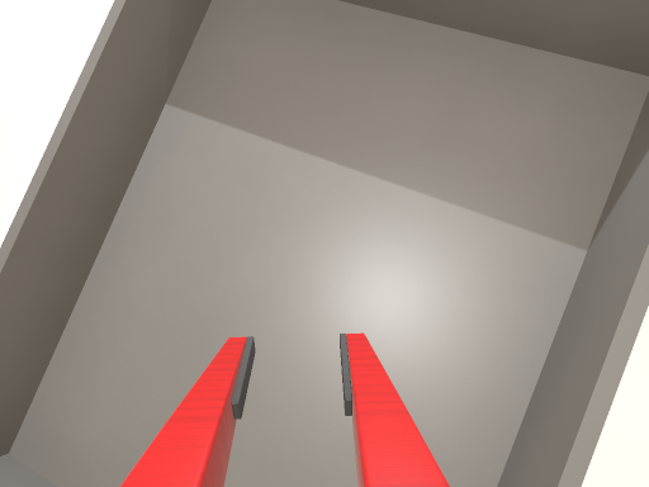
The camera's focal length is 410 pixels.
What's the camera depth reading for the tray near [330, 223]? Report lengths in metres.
0.187 m
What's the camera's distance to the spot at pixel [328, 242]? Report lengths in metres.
0.186 m
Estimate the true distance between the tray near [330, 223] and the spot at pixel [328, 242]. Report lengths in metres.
0.009 m
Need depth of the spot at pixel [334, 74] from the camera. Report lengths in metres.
0.197 m
